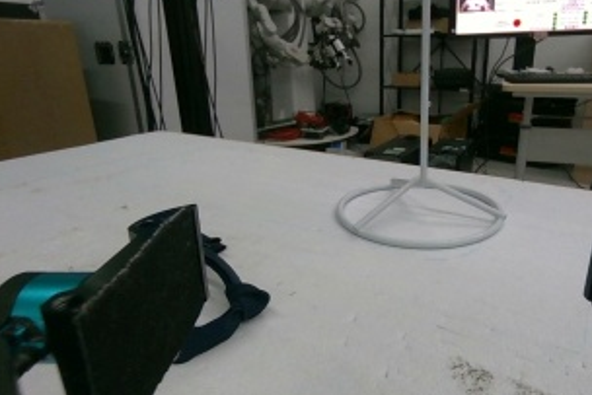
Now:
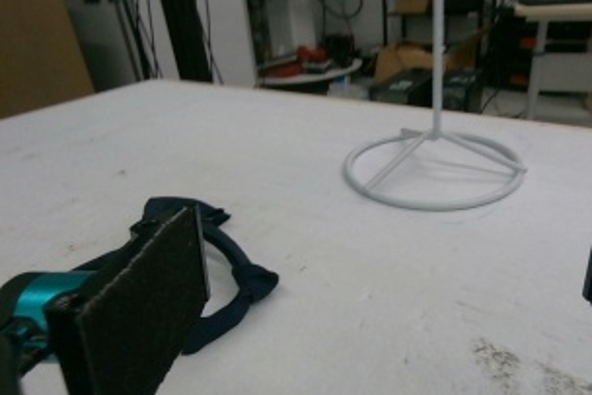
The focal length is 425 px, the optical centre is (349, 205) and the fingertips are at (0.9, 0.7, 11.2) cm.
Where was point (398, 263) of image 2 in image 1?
[383, 292]
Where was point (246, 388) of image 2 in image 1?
[232, 394]
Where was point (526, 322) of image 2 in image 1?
[501, 344]
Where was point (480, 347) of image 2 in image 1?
[456, 364]
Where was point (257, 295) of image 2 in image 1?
[247, 313]
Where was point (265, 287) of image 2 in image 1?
[256, 305]
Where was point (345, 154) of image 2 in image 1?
[338, 199]
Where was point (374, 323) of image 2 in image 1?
[358, 342]
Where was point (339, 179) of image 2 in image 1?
[331, 220]
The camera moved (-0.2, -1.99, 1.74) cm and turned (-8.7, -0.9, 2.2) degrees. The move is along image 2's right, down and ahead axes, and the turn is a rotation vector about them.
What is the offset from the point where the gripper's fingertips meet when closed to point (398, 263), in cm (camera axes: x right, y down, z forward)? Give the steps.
Same point in image 1: (383, 292)
Lens distortion: small
With the camera's turn undone = (383, 292) rotated by (8.7, 0.9, -2.2) degrees = (391, 225)
Parallax in y = 225 - 263 = -38 px
Pixels from centre = 225 - 205 = 20 px
Depth = (focal length * move down - pixels from centre * move ahead) / parallax = (425 * (-1.99) - 20 * 1.74) / (-38) = (-845.75 - 34.8) / (-38) = -880.55 / (-38) = 23.2 cm
Right of the camera = (x - centre x) * depth / focal length = (398 - 349) * 23.2 / 425 = 2.7 cm
Down from the camera = (y - centre y) * depth / focal length = (263 - 205) * 23.2 / 425 = 3.2 cm
From the fingertips = (right, down, depth) - fingertips = (2.7, 3.2, 23.2) - (0.9, 0.7, 11.2) = (1.8, 2.5, 12.0) cm
Would closing now pinch that exact spot? no
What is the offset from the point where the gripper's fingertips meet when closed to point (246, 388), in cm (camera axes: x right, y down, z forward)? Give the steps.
Same point in image 1: (232, 394)
Lens distortion: small
With the camera's turn undone = (232, 394) rotated by (8.7, 0.9, -2.2) degrees = (251, 324)
Parallax in y = 324 - 388 = -64 px
Pixels from centre = 324 - 205 = 119 px
Depth = (focal length * move down - pixels from centre * move ahead) / parallax = (425 * (-1.99) - 119 * 1.74) / (-64) = (-845.75 - 207.06) / (-64) = -1052.81 / (-64) = 16.5 cm
Right of the camera = (x - centre x) * depth / focal length = (246 - 349) * 16.5 / 425 = -4.0 cm
Down from the camera = (y - centre y) * depth / focal length = (388 - 205) * 16.5 / 425 = 7.1 cm
From the fingertips = (right, down, depth) - fingertips = (-4.0, 7.1, 16.5) - (0.9, 0.7, 11.2) = (-4.9, 6.4, 5.3) cm
Would closing now pinch that exact spot? no
